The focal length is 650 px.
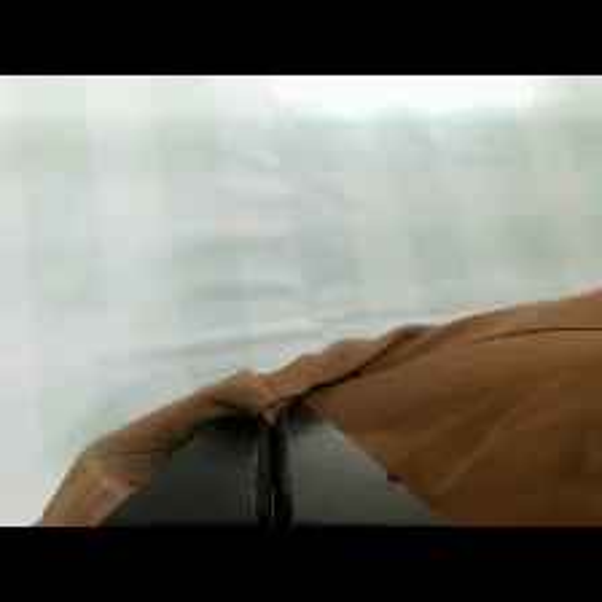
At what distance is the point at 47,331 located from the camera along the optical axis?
34.0 cm

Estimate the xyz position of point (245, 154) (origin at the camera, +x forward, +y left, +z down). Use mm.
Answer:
(404, 22, -98)

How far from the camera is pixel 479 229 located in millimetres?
440

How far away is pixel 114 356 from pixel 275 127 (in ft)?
0.59

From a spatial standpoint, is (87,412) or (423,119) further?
(423,119)

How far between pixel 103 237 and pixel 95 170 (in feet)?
0.14

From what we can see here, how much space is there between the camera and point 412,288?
0.41 metres

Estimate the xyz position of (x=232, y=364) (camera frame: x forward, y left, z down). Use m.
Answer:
(0.364, 0.027, 0.030)

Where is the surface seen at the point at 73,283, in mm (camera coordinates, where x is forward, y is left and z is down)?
(351, 112, -15)

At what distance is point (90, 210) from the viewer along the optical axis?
36.5cm

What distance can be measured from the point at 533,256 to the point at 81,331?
0.995 ft

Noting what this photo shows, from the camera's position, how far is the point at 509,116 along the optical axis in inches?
18.69

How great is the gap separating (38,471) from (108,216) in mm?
144

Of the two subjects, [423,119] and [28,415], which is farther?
[423,119]

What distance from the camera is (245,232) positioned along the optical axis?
38.9 centimetres

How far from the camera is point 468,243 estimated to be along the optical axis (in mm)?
435

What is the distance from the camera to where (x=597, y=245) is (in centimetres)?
46.7

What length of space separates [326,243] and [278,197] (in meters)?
0.04

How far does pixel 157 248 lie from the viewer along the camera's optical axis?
370 millimetres

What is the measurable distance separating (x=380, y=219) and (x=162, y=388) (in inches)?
7.02
